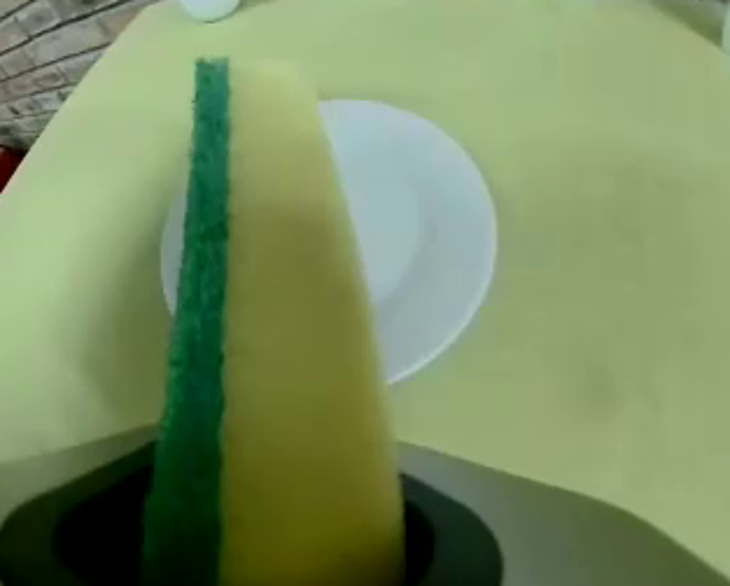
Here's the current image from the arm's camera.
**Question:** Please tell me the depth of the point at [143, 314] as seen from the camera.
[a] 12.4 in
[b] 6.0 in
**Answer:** [b] 6.0 in

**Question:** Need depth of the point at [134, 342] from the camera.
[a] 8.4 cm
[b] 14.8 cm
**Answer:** [b] 14.8 cm

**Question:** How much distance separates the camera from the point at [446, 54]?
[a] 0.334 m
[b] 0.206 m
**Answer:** [b] 0.206 m

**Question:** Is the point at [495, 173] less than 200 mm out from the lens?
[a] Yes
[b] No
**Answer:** [a] Yes

